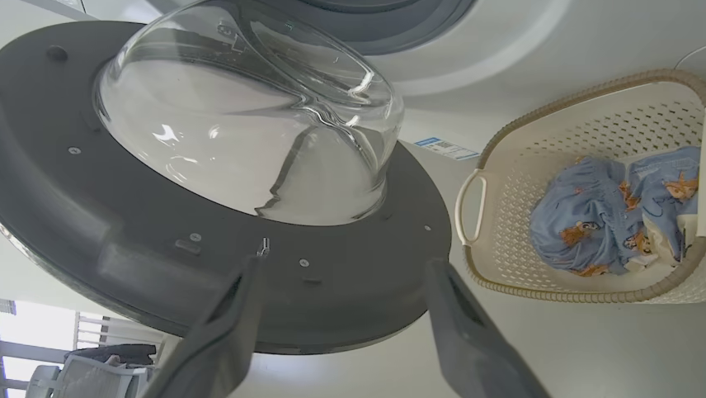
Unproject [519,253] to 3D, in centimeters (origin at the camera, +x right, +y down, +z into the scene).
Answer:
(22.4, 7.5, 55.7)

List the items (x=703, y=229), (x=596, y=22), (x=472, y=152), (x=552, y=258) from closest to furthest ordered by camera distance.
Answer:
(x=703, y=229), (x=596, y=22), (x=552, y=258), (x=472, y=152)

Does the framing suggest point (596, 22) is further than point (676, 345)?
No

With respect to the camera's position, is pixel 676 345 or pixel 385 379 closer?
pixel 676 345

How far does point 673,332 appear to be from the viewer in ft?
1.390

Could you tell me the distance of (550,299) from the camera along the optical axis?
417mm

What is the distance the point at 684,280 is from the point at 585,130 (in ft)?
0.801

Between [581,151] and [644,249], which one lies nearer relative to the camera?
[644,249]

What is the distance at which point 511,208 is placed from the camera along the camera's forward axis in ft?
1.894

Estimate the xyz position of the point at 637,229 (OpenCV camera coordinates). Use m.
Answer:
(0.298, 0.033, 0.433)

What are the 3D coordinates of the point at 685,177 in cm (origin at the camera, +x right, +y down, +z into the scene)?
(27.7, -1.7, 34.2)

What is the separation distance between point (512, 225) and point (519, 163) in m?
0.088

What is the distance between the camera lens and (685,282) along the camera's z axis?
0.322 meters

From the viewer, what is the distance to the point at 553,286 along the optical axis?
50.7cm

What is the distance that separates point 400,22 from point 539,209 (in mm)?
283

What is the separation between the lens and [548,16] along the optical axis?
37.0cm

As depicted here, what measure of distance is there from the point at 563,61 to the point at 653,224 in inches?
7.14

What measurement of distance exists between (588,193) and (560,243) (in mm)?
67

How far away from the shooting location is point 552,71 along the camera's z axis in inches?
17.63

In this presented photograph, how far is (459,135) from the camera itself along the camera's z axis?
0.696 meters

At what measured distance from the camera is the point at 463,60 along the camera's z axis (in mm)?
488

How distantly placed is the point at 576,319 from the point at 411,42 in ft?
1.316

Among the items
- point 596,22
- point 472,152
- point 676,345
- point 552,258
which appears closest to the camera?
point 596,22
